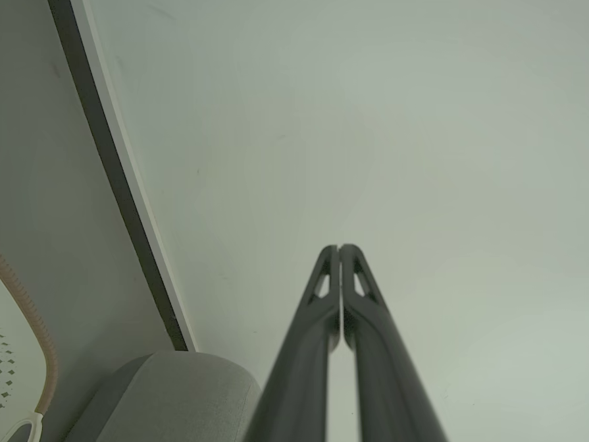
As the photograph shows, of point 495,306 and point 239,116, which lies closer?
point 239,116

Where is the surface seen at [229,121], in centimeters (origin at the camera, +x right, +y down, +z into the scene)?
(-12.1, -18.8, 62.6)

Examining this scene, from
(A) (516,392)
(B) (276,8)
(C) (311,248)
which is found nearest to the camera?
(B) (276,8)

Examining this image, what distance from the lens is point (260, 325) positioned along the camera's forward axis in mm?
895

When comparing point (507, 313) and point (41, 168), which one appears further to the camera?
point (507, 313)

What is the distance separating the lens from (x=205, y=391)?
62.4 centimetres

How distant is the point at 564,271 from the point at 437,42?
0.596 meters

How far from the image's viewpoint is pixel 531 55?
487 mm

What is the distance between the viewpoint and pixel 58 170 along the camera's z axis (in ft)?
1.992

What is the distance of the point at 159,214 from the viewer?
0.758 metres

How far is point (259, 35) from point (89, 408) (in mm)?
759

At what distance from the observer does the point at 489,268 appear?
697mm

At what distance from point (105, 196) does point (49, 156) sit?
0.147 metres

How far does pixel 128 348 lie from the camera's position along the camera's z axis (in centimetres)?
79.2

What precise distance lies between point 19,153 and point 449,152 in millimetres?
728

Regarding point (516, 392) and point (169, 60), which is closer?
point (169, 60)

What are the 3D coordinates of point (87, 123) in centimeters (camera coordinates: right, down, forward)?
(-40.3, -19.1, 66.9)

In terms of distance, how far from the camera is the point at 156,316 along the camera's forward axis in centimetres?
90.5

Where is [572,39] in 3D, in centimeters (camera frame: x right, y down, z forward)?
(45.6, -30.2, 46.4)

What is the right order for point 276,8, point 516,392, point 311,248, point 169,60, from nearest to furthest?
1. point 276,8
2. point 169,60
3. point 311,248
4. point 516,392

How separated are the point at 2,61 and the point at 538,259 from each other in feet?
3.463

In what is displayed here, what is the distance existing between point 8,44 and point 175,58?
0.772ft

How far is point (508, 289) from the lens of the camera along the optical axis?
0.717 meters
